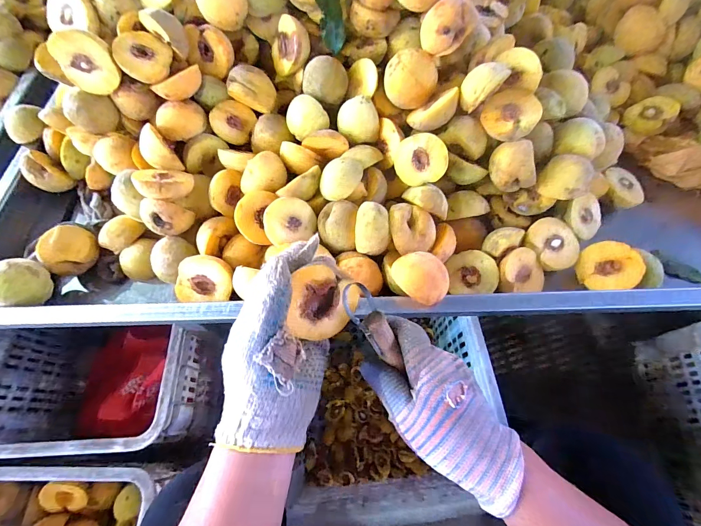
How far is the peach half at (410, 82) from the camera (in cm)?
42.1
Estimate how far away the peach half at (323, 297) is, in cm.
28.3
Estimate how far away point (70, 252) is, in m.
0.428
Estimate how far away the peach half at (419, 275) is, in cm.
37.8
